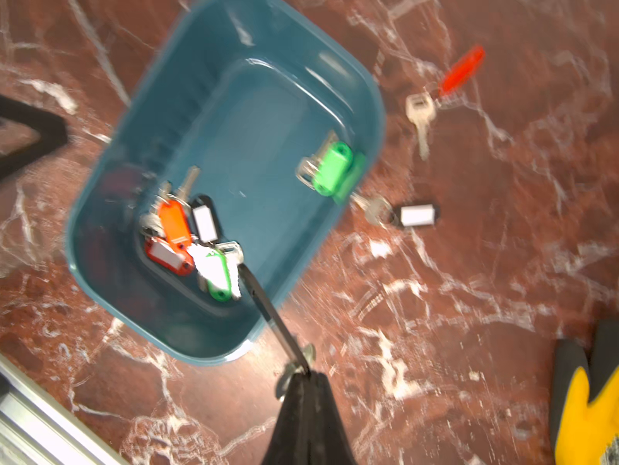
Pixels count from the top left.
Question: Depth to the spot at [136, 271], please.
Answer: 24.6 centimeters

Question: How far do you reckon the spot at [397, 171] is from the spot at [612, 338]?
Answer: 24.5 centimeters

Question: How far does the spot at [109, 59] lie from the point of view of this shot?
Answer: 24.6 centimeters

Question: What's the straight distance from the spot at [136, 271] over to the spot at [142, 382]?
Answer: 11.3 centimeters

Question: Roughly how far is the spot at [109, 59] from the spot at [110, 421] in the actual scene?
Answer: 34.0 centimeters

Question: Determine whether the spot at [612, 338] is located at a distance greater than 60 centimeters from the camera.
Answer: no

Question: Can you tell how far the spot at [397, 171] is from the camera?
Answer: 25.4 centimeters

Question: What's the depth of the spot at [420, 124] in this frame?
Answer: 24.9 centimeters

